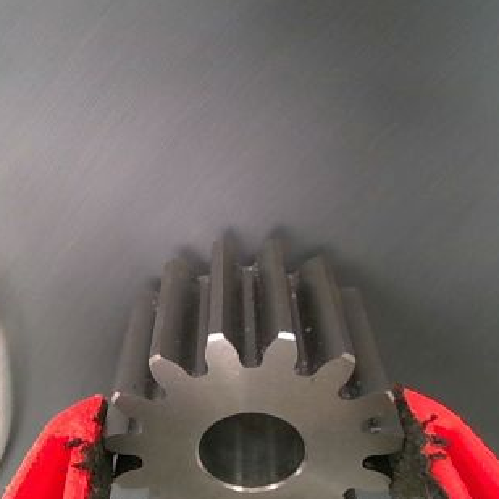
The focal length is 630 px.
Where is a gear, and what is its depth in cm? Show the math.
Pixel: (272, 444)
Edges: (108, 430), (377, 360)
Apparent span = √((377 - 108)² + (430 - 360)²) = 278 px
True span ≈ 3.9 cm
Distance = focal length × true span / apparent span = 630 × 3.9 / 278 = 8.8 cm
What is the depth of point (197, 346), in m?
0.087
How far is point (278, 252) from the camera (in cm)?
10.1
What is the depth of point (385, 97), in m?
0.093
